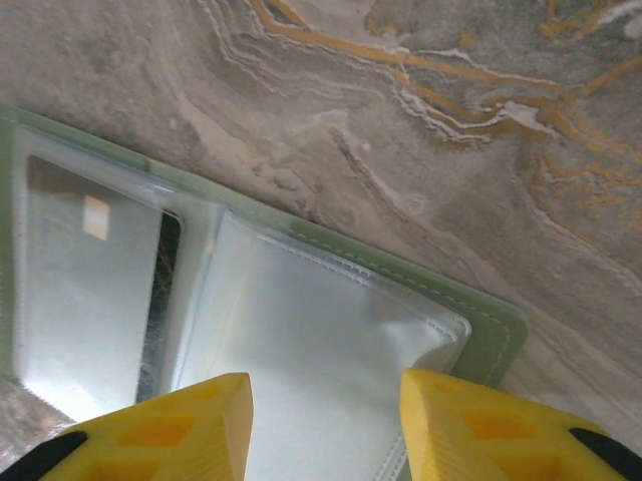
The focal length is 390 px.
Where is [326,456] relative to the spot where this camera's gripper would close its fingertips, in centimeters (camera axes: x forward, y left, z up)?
(1.9, 0.0, -2.7)

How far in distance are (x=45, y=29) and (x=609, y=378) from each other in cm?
16.9

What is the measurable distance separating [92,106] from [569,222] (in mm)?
126

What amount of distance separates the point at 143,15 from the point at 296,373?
103mm

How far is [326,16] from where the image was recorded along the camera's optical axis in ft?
0.277

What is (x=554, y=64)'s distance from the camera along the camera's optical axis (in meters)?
0.073

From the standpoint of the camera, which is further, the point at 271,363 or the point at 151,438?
the point at 271,363

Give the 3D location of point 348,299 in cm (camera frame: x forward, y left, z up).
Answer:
(9.7, -0.6, -1.4)

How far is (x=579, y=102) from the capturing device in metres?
0.073

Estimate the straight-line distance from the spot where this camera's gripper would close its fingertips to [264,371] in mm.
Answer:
25

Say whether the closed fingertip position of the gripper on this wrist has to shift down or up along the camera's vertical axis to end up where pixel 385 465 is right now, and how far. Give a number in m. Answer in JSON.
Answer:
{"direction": "down", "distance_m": 0.026}

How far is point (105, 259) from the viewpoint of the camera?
4.87 inches

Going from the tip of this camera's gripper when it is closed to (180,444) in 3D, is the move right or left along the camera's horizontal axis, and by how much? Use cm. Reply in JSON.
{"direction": "left", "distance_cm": 2.4}

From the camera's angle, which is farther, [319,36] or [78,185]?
[78,185]

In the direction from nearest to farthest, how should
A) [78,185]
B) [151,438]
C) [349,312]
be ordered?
[151,438], [349,312], [78,185]

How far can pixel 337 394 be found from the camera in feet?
0.346

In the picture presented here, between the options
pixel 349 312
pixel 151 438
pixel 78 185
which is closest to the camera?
pixel 151 438

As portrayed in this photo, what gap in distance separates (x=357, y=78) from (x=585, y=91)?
44mm

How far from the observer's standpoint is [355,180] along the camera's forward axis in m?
0.091

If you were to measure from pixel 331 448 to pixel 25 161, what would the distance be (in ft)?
0.434

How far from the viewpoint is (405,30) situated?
8.0cm

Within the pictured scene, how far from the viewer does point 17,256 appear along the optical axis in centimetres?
14.0

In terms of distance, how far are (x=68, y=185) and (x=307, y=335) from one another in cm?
8.9

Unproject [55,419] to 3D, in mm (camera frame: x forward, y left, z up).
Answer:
(156, 108, -72)

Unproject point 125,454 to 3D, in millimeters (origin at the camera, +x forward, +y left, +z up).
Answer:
(59, 30, -33)

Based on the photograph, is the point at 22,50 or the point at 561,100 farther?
the point at 22,50

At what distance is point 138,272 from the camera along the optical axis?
0.393 ft
